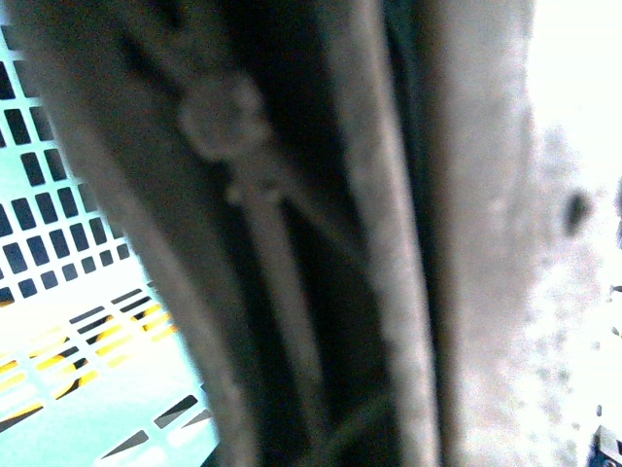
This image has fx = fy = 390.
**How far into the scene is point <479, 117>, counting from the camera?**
63 millimetres

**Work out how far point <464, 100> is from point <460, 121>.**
3 millimetres

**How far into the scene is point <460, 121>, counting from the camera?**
64 millimetres

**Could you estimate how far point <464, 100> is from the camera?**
63 millimetres

